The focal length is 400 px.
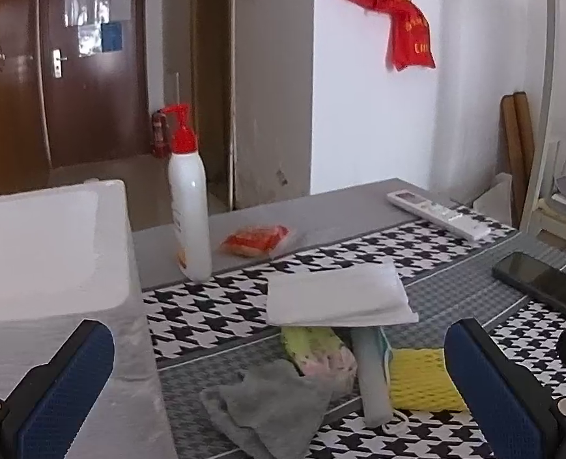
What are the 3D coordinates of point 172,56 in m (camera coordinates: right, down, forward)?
(-0.955, -1.493, 3.147)

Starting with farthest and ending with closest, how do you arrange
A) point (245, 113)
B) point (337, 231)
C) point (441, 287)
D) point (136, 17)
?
point (136, 17) > point (245, 113) > point (337, 231) > point (441, 287)

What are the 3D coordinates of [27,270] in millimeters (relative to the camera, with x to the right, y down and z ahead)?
(-130, 23, 174)

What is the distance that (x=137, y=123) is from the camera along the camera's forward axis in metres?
3.652

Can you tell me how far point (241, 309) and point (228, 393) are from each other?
149mm

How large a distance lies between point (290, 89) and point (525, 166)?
1.610 m

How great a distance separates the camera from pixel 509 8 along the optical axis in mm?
1820

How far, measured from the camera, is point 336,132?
1592 mm

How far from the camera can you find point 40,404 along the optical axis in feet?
0.230

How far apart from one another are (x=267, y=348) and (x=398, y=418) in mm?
137

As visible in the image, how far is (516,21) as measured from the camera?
1.884m

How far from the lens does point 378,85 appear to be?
159.5cm

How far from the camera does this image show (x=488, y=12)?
174.7 cm

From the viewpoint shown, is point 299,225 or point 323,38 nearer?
point 299,225

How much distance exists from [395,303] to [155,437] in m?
0.226

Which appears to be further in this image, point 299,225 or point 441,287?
point 299,225

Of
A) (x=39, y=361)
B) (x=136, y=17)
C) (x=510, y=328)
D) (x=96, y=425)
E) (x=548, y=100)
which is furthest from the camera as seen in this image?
(x=136, y=17)

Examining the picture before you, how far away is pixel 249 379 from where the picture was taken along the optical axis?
296 millimetres

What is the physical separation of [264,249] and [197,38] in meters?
2.537

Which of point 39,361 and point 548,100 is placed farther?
point 548,100

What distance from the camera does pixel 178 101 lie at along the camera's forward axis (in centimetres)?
320.1

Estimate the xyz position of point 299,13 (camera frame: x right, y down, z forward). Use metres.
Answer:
(0.069, -0.849, 1.414)

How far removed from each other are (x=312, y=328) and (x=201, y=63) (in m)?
2.705
